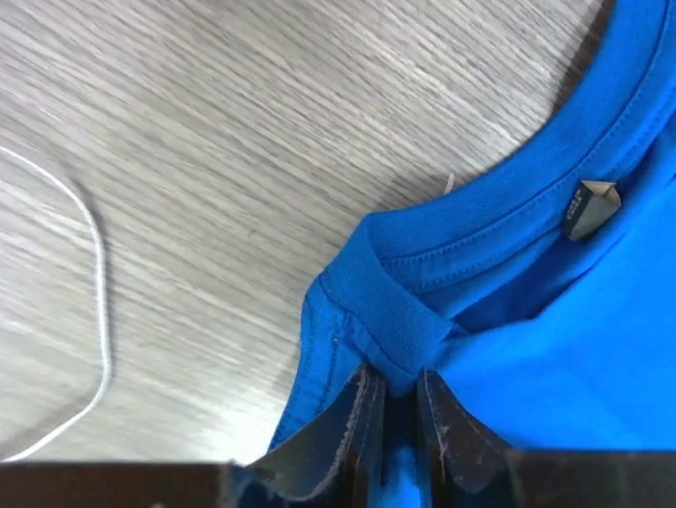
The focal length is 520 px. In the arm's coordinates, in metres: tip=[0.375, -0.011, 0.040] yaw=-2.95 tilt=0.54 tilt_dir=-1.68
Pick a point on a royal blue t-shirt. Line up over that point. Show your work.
Royal blue t-shirt: pixel (675, 329)
Where the gripper would land: (395, 376)
Gap right in the picture ≈ 0.101 m
Gap up in the picture ≈ 0.003 m
Picture right, in the arm's axes = (cos(yaw), sin(yaw)) = (cos(-2.95), sin(-2.95)) = (-0.982, -0.190)
Picture up, in the arm's axes = (-sin(yaw), cos(yaw)) = (0.190, -0.982)
Move = gap right * picture right + gap up * picture up = 0.101 * (-0.982, -0.190) + 0.003 * (0.190, -0.982) = (-0.099, -0.022) m
Goal = tip + move = (0.375, -0.011) + (-0.099, -0.022) = (0.276, -0.033) m
Distance to move = sqrt((-0.099)^2 + (-0.022)^2) = 0.101 m
Lined up to begin with (within 0.02 m)? 0.101 >= 0.02, so no
